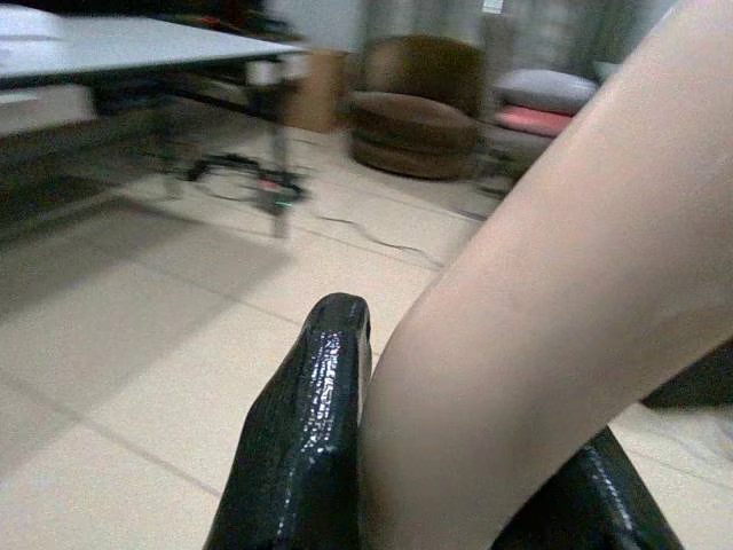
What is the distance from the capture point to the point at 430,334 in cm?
6.0

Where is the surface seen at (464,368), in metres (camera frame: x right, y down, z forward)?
(0.012, 0.012, 0.056)

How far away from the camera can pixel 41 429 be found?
2.899 feet

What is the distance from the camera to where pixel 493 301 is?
2.22 inches

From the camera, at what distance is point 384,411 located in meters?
0.06

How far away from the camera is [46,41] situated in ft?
3.23

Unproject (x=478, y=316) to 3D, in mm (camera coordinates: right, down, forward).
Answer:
(13, 6, 57)

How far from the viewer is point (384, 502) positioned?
0.06 metres

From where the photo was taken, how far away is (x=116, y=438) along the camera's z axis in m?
0.89

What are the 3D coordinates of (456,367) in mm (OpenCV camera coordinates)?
(11, 12, 56)

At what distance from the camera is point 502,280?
57mm

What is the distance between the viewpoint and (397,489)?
6.0 centimetres
